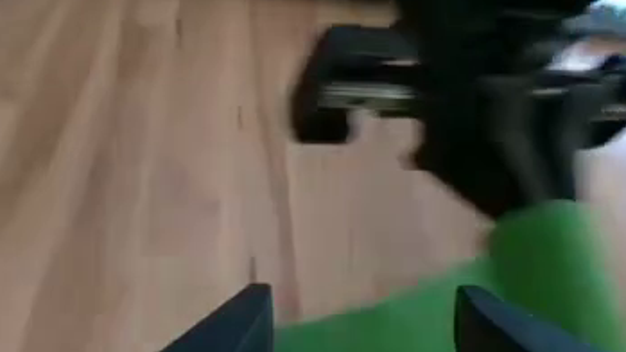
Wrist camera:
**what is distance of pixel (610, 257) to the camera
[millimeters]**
Maybe 387 millimeters.

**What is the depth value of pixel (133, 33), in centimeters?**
48.5 centimeters or so.

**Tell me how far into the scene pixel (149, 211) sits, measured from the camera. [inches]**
Maybe 13.3 inches.

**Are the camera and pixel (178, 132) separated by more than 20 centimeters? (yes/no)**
Yes

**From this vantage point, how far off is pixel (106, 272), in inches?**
Roughly 11.9 inches from the viewpoint.

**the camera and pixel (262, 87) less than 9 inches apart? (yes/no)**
No

